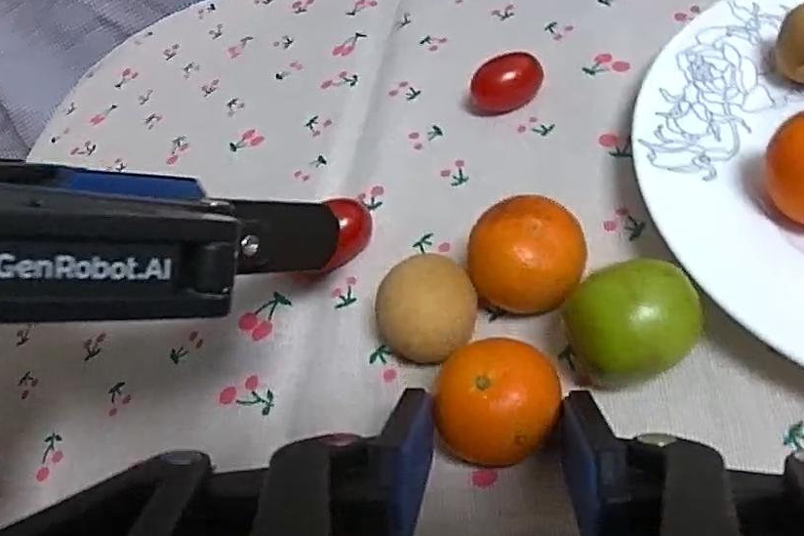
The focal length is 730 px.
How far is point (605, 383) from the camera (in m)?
0.170
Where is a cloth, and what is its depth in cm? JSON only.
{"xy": [326, 80], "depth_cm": 31.3}
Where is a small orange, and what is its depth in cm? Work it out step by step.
Pixel: (500, 392)
Opposite edges: (497, 337), (497, 466)
Apparent span = 466 - 337 = 129 px
Actual span ≈ 2.7 cm
Depth = focal length * actual span / apparent span = 730 * 2.7 / 129 = 15.3 cm
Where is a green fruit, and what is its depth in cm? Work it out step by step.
Pixel: (635, 318)
Opposite edges: (568, 338), (701, 302)
Apparent span = sqrt((701 - 568)^2 + (338 - 302)^2) = 138 px
Actual span ≈ 3.2 cm
Depth = focal length * actual span / apparent span = 730 * 3.2 / 138 = 16.9 cm
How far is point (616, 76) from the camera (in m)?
0.262
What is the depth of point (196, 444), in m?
0.195
